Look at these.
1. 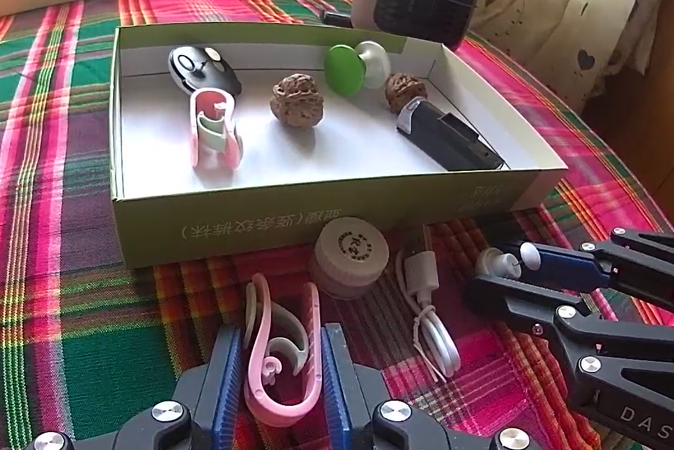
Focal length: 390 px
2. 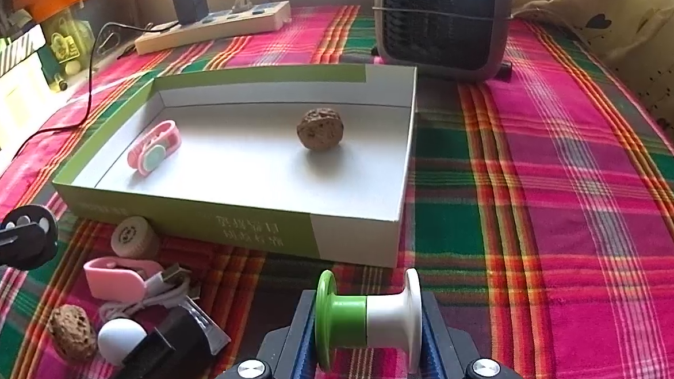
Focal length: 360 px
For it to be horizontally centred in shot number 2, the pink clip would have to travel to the right.
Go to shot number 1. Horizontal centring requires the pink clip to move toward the right.
